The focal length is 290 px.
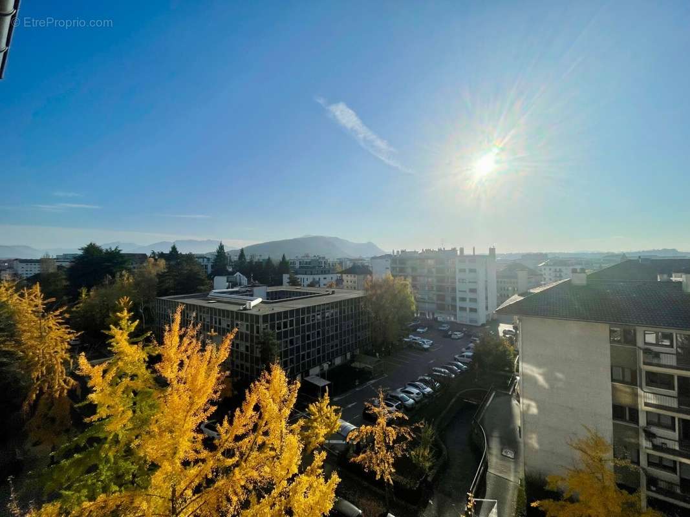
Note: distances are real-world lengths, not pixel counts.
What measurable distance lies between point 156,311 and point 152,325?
153 centimetres

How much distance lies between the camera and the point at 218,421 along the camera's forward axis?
1905 cm

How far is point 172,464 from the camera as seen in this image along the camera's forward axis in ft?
20.1

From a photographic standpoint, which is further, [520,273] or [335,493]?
[520,273]

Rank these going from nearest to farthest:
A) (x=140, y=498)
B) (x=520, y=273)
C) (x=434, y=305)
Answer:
(x=140, y=498) → (x=520, y=273) → (x=434, y=305)

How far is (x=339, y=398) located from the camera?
914 inches

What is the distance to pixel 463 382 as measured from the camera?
26266mm

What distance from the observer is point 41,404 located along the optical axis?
15.1 metres

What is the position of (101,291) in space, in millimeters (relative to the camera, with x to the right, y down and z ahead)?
(-30057, 4117, 36250)

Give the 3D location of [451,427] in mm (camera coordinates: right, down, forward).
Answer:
(7260, 11506, 19953)

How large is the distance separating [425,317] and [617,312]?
44.4 metres

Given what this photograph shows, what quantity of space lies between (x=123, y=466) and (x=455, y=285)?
5165 cm

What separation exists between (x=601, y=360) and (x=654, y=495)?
5.19 m

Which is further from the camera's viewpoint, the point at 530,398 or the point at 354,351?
the point at 354,351

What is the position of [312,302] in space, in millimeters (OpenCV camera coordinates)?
(-3146, 4310, 28531)

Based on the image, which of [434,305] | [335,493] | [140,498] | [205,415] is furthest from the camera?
[434,305]

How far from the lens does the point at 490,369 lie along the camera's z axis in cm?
2772

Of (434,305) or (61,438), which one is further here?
(434,305)

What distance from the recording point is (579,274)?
51.1ft

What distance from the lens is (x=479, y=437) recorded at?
59.4 ft

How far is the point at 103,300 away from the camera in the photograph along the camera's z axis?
3488 cm

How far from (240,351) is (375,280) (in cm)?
1659

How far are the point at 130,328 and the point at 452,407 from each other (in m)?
21.6
